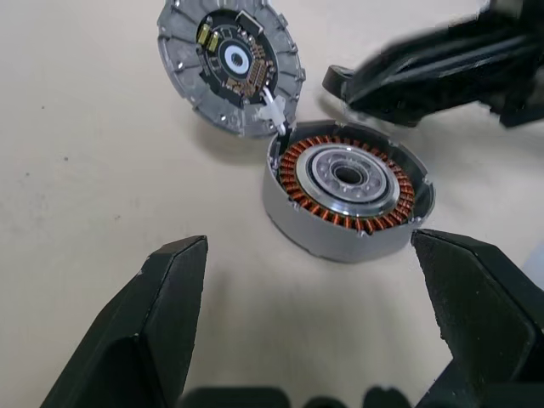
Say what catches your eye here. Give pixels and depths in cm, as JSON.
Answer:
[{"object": "motor housing", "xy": [348, 200], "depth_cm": 15.7}, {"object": "lid", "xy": [231, 64], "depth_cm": 16.8}]

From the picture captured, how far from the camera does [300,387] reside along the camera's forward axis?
0.122 m

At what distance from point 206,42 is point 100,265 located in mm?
114

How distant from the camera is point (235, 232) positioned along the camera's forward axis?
0.166m

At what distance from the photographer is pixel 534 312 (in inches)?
2.36

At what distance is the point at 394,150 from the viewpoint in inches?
7.32

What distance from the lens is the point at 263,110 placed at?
172 millimetres

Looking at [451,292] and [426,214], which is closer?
[451,292]

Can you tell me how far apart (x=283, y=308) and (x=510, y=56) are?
5.66 inches

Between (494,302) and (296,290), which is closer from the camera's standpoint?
(494,302)

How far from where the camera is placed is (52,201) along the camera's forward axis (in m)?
0.160

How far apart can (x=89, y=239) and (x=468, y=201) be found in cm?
21.6

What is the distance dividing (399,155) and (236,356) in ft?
0.442

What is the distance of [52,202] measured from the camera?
16.0 centimetres

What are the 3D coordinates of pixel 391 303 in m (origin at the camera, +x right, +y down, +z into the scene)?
(0.056, 0.044, 0.153)

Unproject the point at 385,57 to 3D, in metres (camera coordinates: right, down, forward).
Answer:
(0.055, -0.072, 0.156)

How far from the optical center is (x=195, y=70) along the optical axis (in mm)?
153
